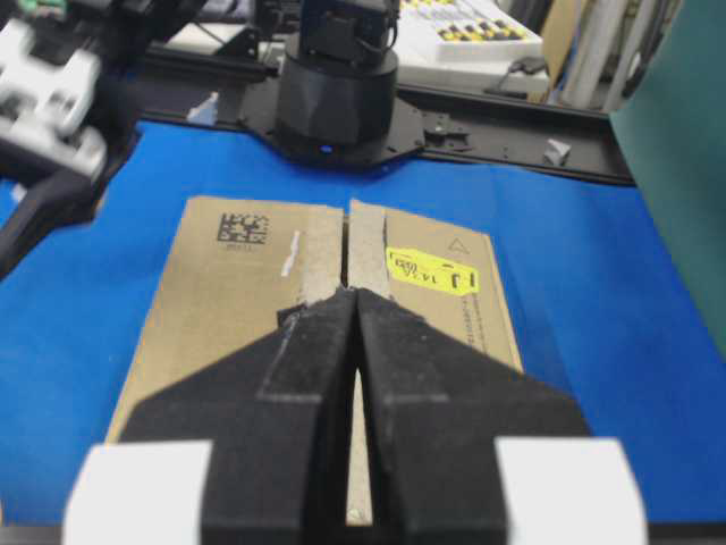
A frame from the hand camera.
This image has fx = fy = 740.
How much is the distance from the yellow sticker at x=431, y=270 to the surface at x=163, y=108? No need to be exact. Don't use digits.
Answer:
four hundred eighty-four millimetres
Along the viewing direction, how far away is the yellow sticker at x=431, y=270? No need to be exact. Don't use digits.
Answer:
four hundred sixty-three millimetres
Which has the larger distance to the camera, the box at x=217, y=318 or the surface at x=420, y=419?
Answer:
the box at x=217, y=318
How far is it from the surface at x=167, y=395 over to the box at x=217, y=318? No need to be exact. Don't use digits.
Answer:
three hundred seven millimetres
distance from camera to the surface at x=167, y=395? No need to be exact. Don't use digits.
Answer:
one hundred millimetres
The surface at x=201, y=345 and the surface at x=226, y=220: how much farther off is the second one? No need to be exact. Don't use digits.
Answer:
ninety-six millimetres
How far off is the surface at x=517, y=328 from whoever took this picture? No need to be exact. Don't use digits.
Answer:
six hundred four millimetres
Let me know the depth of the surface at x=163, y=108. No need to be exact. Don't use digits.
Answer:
eight hundred twenty-four millimetres
